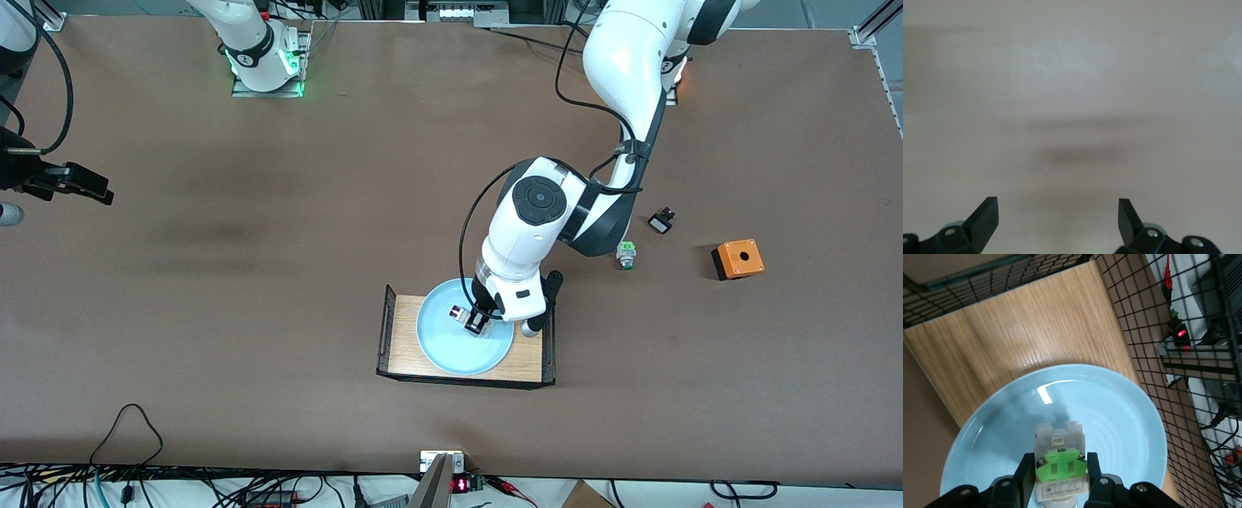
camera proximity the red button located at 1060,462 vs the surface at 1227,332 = the surface at 1227,332
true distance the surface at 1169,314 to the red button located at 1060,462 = 0.352 m
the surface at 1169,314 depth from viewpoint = 0.388 m
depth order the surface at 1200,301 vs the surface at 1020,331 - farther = the surface at 1200,301
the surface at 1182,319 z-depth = 0.384 m
